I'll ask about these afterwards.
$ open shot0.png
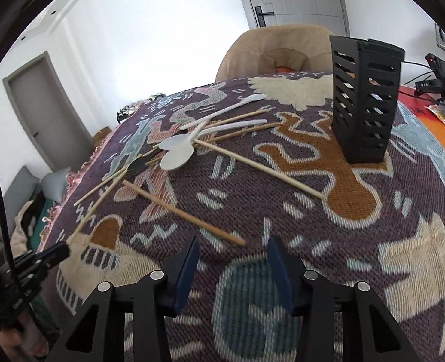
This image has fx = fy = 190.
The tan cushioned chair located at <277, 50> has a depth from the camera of 0.549 m.
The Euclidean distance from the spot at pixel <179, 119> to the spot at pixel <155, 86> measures 1.778 m.
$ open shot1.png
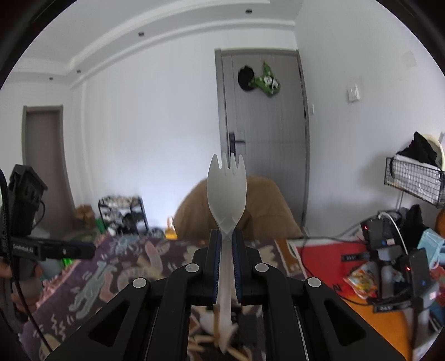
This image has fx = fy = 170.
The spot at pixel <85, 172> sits 1.916 m from the camera.
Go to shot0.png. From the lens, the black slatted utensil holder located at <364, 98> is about 0.107 m away.
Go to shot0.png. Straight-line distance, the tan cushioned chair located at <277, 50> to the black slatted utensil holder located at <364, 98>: 0.618 m.
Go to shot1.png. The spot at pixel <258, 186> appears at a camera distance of 0.676 m.
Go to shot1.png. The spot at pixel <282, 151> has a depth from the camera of 1.573 m.
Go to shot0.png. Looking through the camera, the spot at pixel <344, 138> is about 0.159 m away.
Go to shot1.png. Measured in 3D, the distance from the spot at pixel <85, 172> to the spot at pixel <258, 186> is 2.558 m.
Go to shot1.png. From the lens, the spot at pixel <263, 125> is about 1.521 m away.
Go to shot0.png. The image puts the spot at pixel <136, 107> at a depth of 1.718 m.
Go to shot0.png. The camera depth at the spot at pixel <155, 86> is 1.725 m.
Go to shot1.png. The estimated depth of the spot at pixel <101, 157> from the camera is 1.807 m.
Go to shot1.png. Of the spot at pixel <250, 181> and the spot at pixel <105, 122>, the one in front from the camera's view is the spot at pixel <250, 181>.
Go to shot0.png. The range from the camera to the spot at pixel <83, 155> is 2.121 m.
